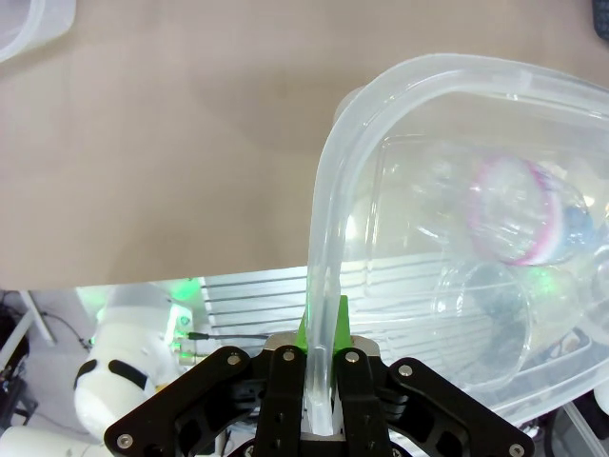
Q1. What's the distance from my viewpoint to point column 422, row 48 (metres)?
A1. 0.292 m

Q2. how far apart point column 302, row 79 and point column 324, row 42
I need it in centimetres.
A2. 4.1 cm

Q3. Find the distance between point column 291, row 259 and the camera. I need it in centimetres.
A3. 38.6 cm

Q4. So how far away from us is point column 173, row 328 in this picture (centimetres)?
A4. 51.3 cm

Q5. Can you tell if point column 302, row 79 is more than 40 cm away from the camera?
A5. No

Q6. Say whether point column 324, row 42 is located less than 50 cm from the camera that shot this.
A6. Yes

